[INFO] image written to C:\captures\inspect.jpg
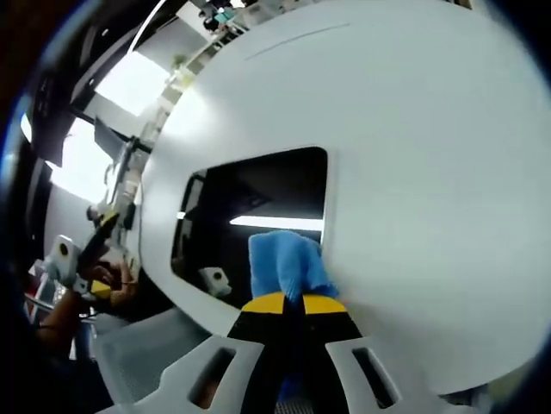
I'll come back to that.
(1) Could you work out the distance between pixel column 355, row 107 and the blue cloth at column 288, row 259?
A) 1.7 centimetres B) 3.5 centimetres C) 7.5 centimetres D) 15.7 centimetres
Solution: D) 15.7 centimetres
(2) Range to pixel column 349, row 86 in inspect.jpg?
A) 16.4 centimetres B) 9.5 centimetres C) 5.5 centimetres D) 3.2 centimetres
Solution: A) 16.4 centimetres
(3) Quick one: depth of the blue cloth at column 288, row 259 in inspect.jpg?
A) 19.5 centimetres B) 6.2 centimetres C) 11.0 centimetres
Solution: C) 11.0 centimetres
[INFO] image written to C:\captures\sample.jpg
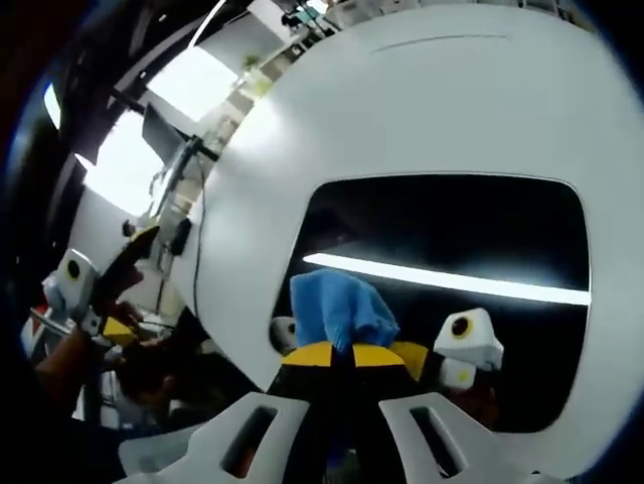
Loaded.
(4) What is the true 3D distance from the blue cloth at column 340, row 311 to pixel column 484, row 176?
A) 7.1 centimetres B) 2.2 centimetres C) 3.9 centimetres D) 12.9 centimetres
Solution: D) 12.9 centimetres
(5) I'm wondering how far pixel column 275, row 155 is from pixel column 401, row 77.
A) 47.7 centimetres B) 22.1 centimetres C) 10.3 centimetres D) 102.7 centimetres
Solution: B) 22.1 centimetres
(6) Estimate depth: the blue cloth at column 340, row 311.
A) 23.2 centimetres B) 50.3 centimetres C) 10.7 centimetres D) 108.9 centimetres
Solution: C) 10.7 centimetres
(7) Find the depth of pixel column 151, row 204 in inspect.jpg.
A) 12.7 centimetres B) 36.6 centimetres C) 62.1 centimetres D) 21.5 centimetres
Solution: B) 36.6 centimetres
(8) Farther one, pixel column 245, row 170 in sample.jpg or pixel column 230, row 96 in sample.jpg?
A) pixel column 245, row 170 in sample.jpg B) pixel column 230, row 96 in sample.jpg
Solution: B) pixel column 230, row 96 in sample.jpg
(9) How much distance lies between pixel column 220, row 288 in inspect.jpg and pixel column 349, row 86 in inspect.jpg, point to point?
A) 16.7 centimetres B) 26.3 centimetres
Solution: B) 26.3 centimetres
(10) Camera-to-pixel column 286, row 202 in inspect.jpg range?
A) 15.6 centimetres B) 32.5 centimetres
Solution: A) 15.6 centimetres
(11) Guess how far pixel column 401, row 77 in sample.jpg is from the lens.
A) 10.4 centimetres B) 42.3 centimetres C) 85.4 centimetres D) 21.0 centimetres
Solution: D) 21.0 centimetres
